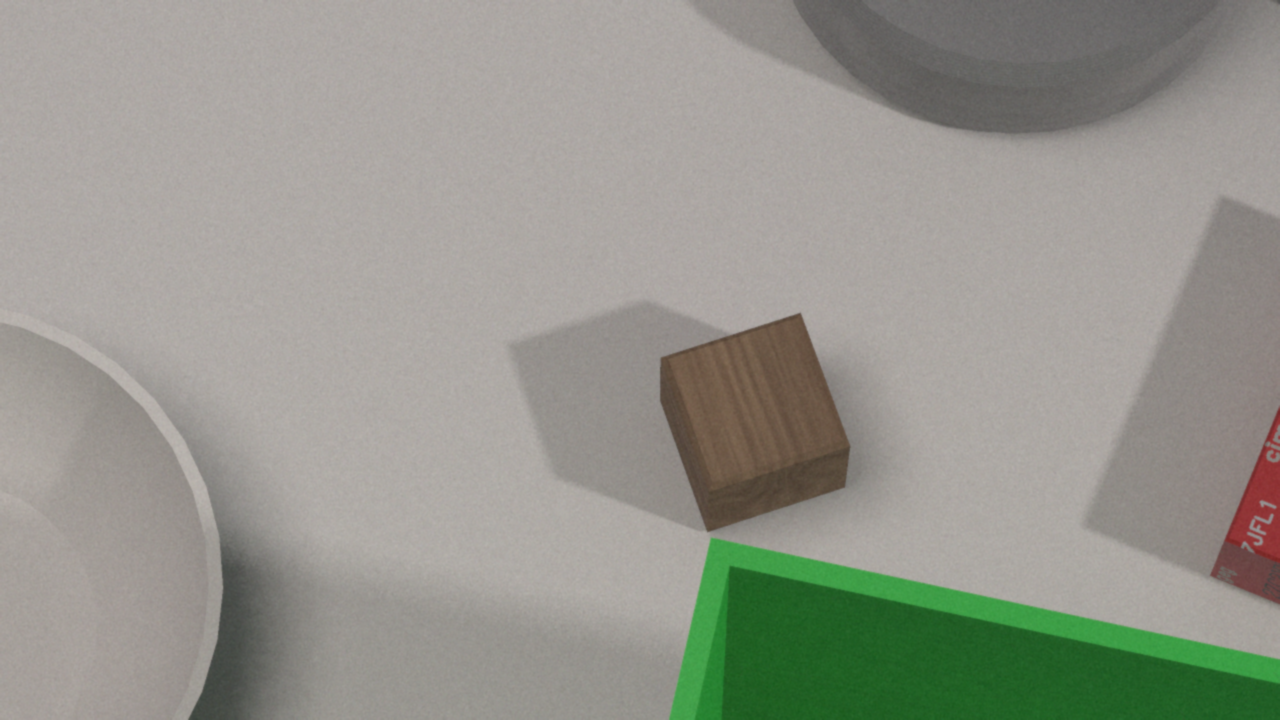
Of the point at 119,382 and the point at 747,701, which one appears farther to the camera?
the point at 119,382

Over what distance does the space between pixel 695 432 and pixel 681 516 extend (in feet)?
0.110

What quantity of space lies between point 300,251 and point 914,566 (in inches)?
6.11

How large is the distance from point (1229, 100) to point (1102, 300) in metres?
0.057

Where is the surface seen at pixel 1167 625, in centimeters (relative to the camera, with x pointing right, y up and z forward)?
(11.5, -5.8, 98.7)

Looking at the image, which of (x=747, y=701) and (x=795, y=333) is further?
(x=795, y=333)

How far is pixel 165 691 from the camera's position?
37.70 inches

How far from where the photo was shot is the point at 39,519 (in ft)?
3.253

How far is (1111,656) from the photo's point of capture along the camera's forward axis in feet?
2.672

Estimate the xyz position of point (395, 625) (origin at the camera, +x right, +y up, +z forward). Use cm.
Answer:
(-5.3, -5.8, 98.8)

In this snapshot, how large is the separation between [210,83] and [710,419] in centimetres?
14.9

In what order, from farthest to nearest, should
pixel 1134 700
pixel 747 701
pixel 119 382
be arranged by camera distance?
1. pixel 119 382
2. pixel 747 701
3. pixel 1134 700

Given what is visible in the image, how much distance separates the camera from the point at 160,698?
0.958 meters

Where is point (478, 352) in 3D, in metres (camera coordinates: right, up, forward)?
(-0.036, 0.002, 1.008)

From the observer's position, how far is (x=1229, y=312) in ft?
3.316

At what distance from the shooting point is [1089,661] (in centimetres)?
82.1

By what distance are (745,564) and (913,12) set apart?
0.717 feet

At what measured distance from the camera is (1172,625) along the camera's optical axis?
3.238 ft

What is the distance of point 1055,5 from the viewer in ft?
3.272

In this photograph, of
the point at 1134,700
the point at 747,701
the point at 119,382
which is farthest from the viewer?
the point at 119,382

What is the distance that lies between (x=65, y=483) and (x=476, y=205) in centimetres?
11.3

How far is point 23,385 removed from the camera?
98.3 centimetres

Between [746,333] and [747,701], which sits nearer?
[747,701]
